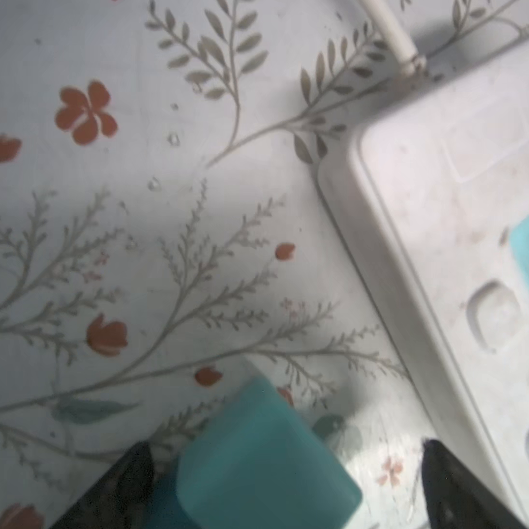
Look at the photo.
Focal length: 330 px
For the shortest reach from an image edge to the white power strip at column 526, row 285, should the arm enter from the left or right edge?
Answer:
right
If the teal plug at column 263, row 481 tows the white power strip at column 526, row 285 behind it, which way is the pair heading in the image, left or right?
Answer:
left
